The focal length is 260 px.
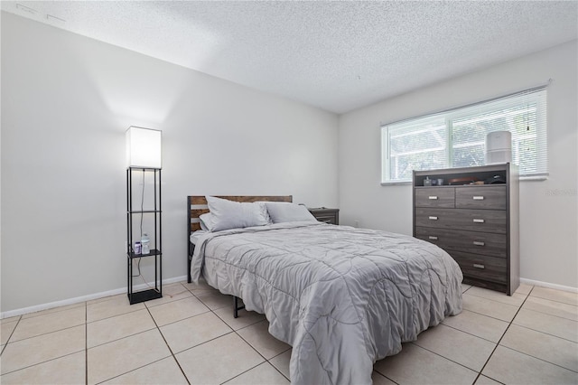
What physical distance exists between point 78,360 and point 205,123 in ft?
8.36

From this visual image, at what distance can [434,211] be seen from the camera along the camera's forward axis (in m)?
3.13

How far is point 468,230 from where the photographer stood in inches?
112

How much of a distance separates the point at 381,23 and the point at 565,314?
9.52 ft

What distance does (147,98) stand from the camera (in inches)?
113

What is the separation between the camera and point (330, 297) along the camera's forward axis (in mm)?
1266

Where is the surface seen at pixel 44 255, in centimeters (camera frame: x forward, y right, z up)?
(229, -215, -55)

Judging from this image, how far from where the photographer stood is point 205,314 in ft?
7.13

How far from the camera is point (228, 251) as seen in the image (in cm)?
216

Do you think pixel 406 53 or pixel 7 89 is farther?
pixel 406 53

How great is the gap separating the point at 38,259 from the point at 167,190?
123cm

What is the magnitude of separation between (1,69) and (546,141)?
5.19 meters

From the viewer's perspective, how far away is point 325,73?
3.30m

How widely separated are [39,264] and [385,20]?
3.72 meters

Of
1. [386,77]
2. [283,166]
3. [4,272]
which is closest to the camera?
[4,272]

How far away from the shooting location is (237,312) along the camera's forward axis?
2109mm

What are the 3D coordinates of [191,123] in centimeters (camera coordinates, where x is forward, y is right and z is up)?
(315, -119, 84)

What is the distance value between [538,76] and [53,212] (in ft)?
16.6

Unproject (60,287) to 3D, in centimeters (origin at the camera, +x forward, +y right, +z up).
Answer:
(235, -207, -86)

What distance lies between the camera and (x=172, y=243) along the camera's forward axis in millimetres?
2992

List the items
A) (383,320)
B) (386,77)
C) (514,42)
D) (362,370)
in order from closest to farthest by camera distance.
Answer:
(362,370)
(383,320)
(514,42)
(386,77)

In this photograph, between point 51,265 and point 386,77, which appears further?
point 386,77

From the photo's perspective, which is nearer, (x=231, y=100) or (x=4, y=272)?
(x=4, y=272)
